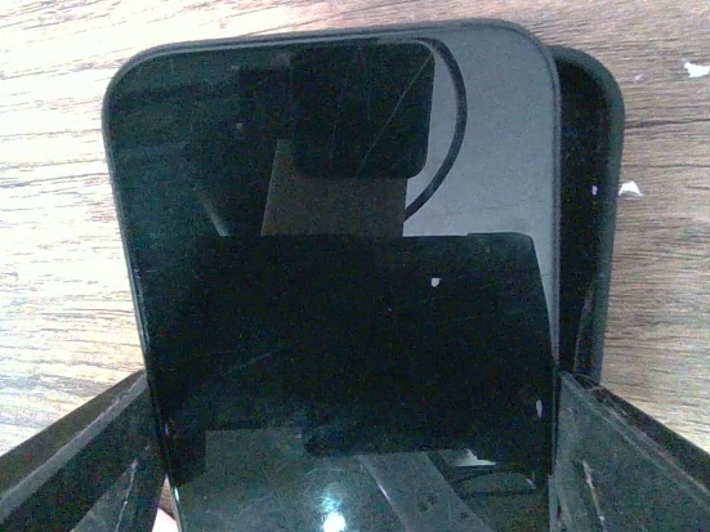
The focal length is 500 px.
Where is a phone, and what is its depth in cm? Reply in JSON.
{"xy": [336, 197], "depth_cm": 7.8}
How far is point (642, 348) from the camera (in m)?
0.102
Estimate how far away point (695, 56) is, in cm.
9.4
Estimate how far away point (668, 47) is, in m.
0.096
